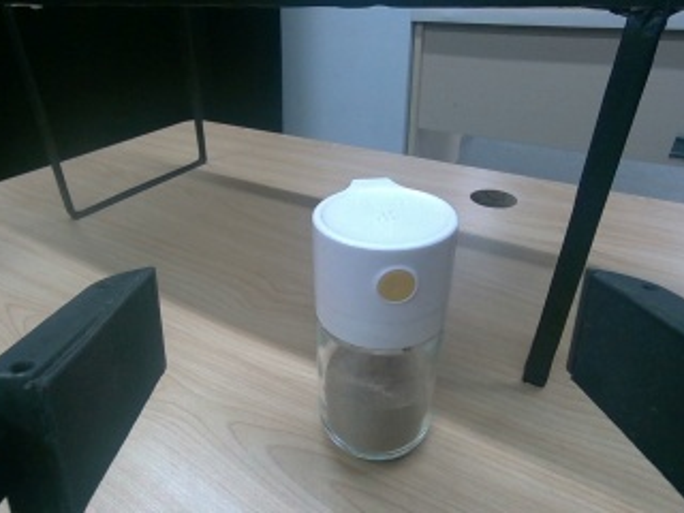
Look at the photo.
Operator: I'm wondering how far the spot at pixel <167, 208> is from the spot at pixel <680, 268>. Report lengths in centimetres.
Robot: 60.6 cm
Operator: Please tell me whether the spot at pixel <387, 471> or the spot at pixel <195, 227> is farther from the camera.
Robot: the spot at pixel <195, 227>
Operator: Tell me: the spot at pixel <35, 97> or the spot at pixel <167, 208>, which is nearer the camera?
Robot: the spot at pixel <35, 97>
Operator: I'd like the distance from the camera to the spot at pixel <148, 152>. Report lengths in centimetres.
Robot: 80.6 cm
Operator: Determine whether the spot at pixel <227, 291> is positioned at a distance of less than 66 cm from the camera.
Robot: yes
